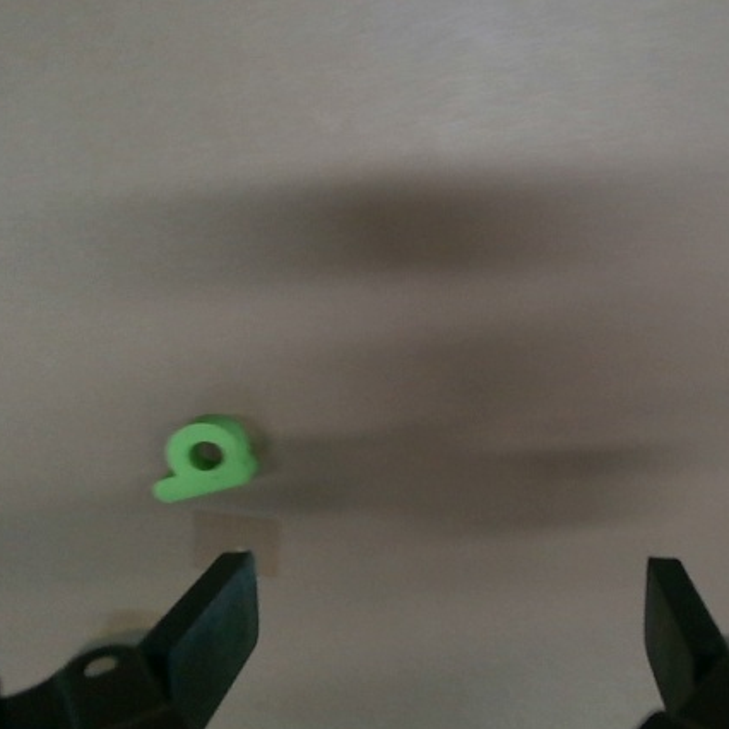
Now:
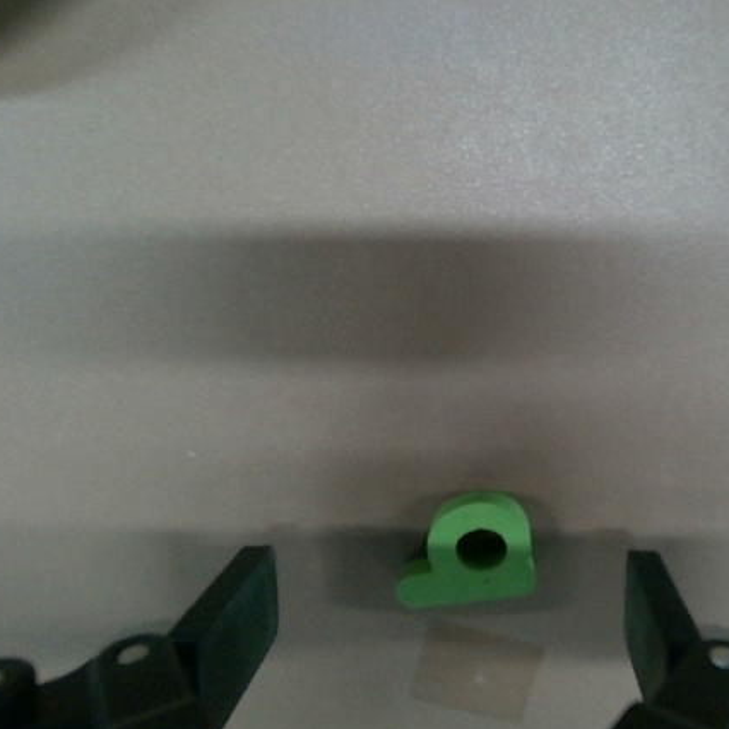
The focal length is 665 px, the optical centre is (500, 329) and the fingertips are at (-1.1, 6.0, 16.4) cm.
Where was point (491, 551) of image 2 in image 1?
[215, 456]
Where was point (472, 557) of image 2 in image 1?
[201, 462]
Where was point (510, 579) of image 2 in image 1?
[232, 473]
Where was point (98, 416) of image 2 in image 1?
out of view
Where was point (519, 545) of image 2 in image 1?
[235, 449]
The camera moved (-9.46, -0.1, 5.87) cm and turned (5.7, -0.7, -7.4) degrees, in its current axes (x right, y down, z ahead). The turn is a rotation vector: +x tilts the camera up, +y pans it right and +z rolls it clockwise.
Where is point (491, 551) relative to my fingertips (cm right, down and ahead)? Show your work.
Same point in image 1: (215, 456)
Lens distortion: small
With the camera's turn undone = (215, 456) rotated by (-5.7, 0.7, 7.4) degrees = (200, 487)
Disparity in x = 200 - 491 = -291 px
Pixels from centre = 200 - 500 = -300 px
Depth = (focal length * move right - pixels from centre * move ahead) / disparity = (665 * (-9.46) - (-300) * 5.87) / (-291) = (-6290.9 - (-1761)) / (-291) = -4529.9 / (-291) = 15.6 cm
Right of the camera = (x - centre x) * depth / focal length = (491 - 500) * 15.6 / 665 = -0.2 cm
Down from the camera = (y - centre y) * depth / focal length = (551 - 329) * 15.6 / 665 = 5.2 cm
Offset = (right, down, depth) - fingertips = (-0.2, 5.2, 15.6) - (-1.1, 6.0, 16.4) = (0.9, -0.8, -0.8) cm
Between the fingers? yes
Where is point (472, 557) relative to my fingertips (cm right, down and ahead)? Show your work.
Same point in image 1: (201, 462)
Lens distortion: small
With the camera's turn undone = (201, 462) rotated by (-5.7, 0.7, 7.4) degrees = (185, 491)
Disparity in x = 185 - 472 = -287 px
Pixels from centre = 185 - 500 = -315 px
Depth = (focal length * move right - pixels from centre * move ahead) / disparity = (665 * (-9.46) - (-315) * 5.87) / (-287) = (-6290.9 - (-1849.05)) / (-287) = -4441.85 / (-287) = 15.5 cm
Right of the camera = (x - centre x) * depth / focal length = (472 - 500) * 15.5 / 665 = -0.7 cm
Down from the camera = (y - centre y) * depth / focal length = (557 - 329) * 15.5 / 665 = 5.3 cm
Offset = (right, down, depth) - fingertips = (-0.7, 5.3, 15.5) - (-1.1, 6.0, 16.4) = (0.4, -0.7, -0.9) cm
Between the fingers? yes
